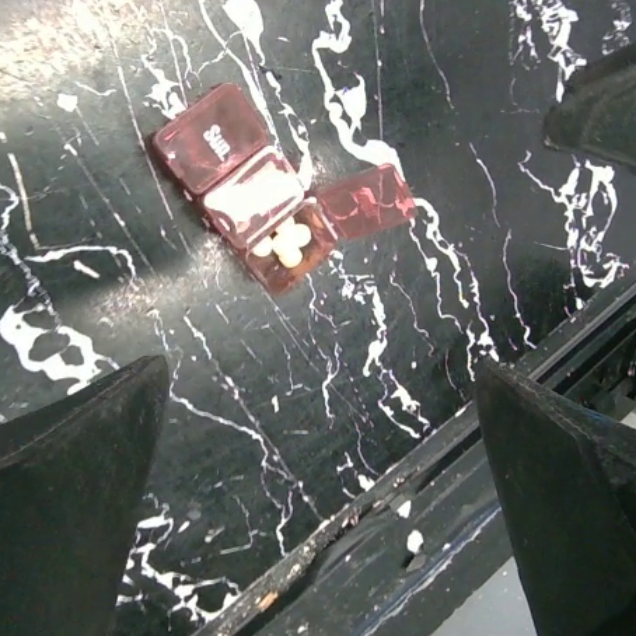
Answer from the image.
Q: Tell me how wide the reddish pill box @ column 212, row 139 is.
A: 28 mm.
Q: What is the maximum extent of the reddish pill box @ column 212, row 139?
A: 41 mm.
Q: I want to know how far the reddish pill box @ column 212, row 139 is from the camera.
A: 211 mm.
